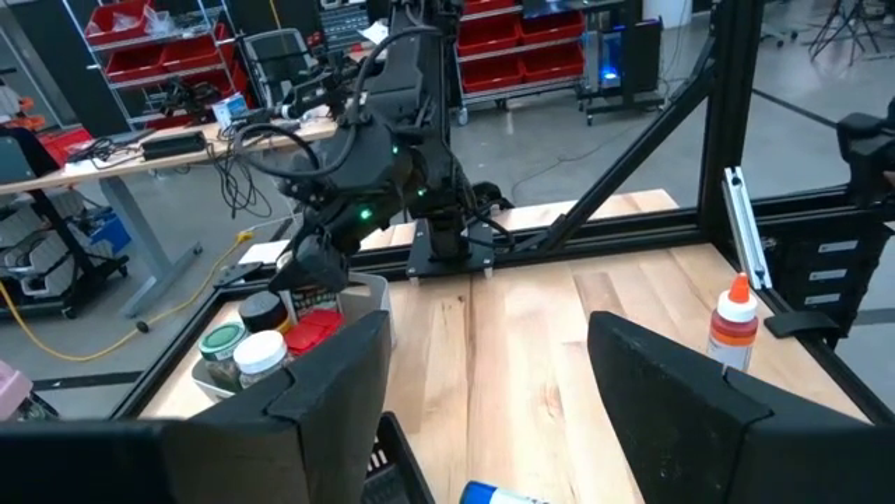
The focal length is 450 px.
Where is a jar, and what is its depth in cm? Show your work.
Position in the image: (218, 343)
Endpoints: (216, 382), (225, 324)
Span in pixels = sqrt((225 - 216)^2 + (382 - 324)^2) = 59 px
Actual span: about 5.5 cm
Distance from the camera = focal length * actual span / span in pixels = 450 * 5.5 / 59 = 41.9 cm
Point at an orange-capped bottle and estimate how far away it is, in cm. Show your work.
Position in the image: (734, 321)
Endpoints: (712, 314), (756, 325)
Span in pixels = sqrt((756 - 712)^2 + (325 - 314)^2) = 45 px
Actual span: about 3.6 cm
Distance from the camera = focal length * actual span / span in pixels = 450 * 3.6 / 45 = 36.0 cm
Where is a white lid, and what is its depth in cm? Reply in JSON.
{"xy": [259, 352], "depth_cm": 40.2}
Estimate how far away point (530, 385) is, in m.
0.46
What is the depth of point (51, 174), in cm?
203.9
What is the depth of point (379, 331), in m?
0.10
